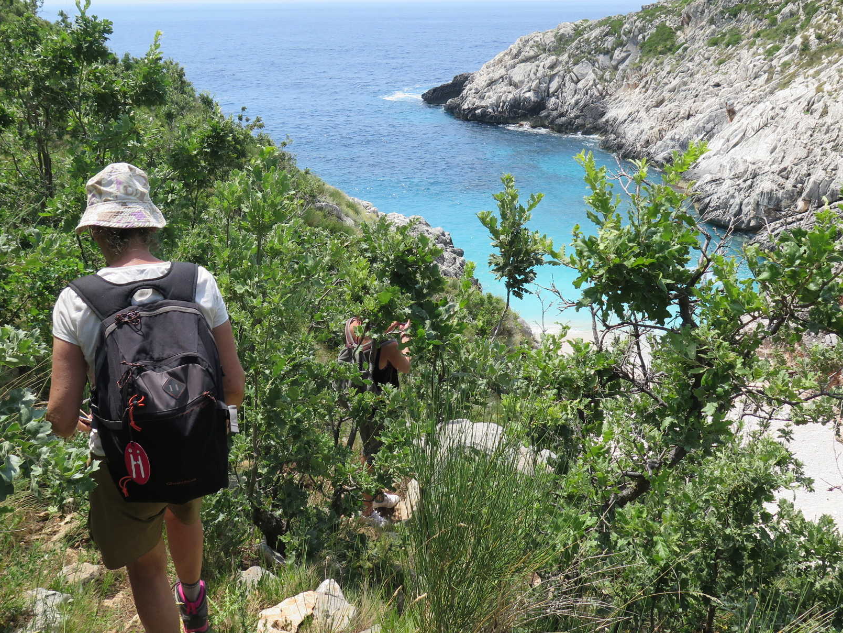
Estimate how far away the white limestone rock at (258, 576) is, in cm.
357.5
